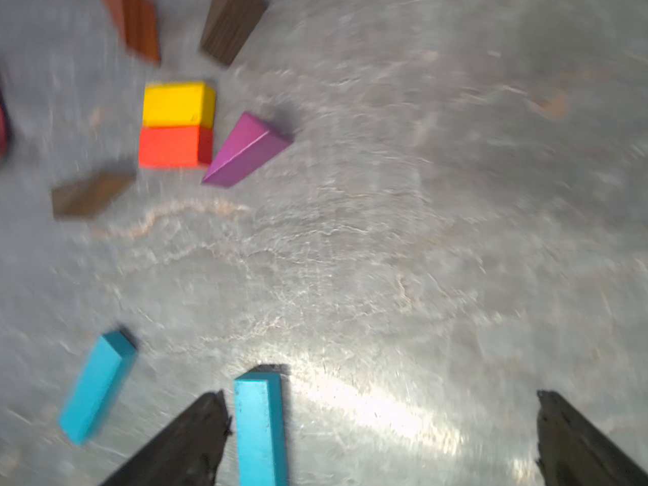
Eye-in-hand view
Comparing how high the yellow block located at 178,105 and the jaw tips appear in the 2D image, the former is higher.
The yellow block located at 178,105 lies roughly 0.27 meters from the fingertips.
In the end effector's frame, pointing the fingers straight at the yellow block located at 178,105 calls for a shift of 0.15 meters left and 0.05 meters up.
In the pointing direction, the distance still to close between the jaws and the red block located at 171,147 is 0.20 meters.
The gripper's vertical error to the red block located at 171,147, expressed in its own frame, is 0.02 meters up.
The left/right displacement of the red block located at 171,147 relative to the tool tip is 0.16 meters left.
